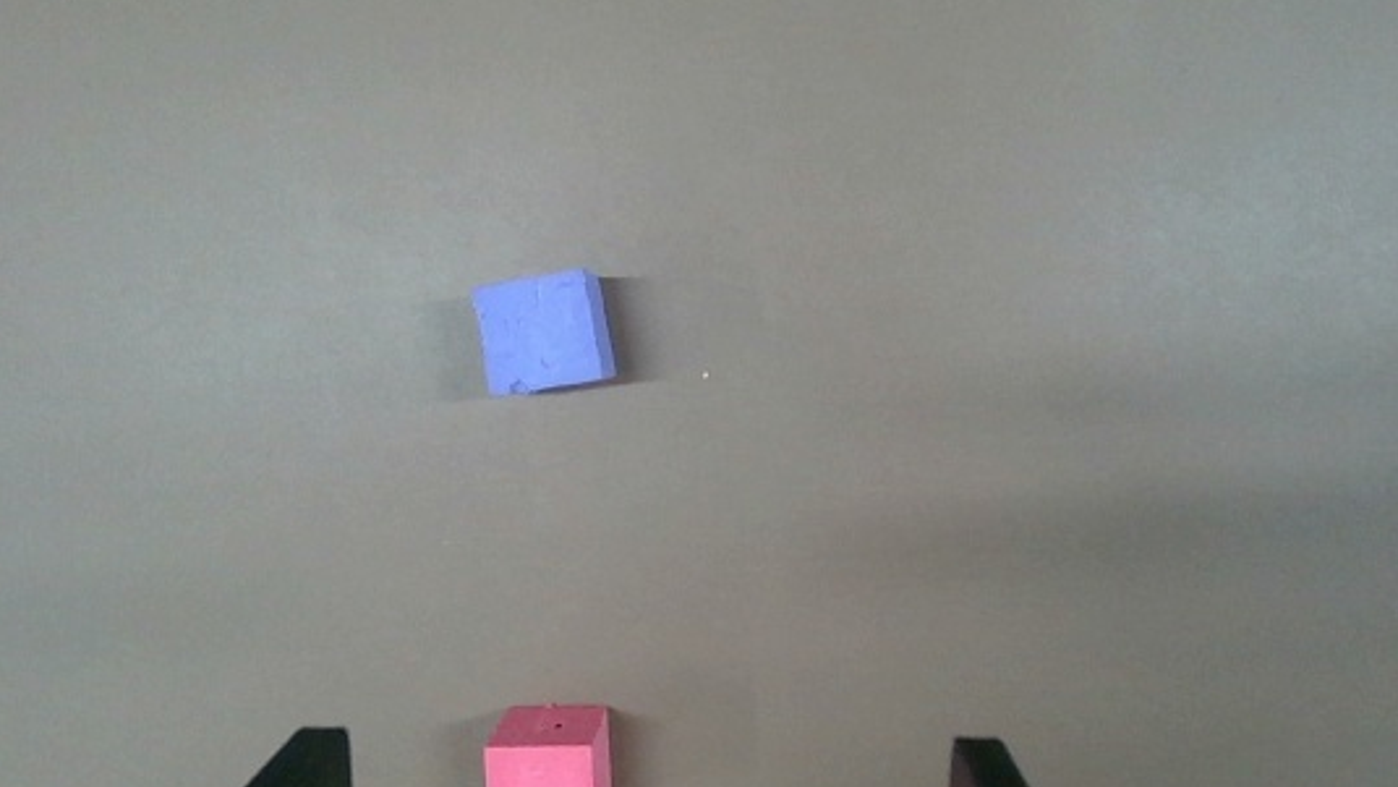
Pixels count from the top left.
the purple cube at (x=544, y=335) grip opening: 7 cm.
the pink-red cube at (x=547, y=783) distance from lens: 55 cm.
distance the purple cube at (x=544, y=335) to the pink-red cube at (x=547, y=783): 24 cm.
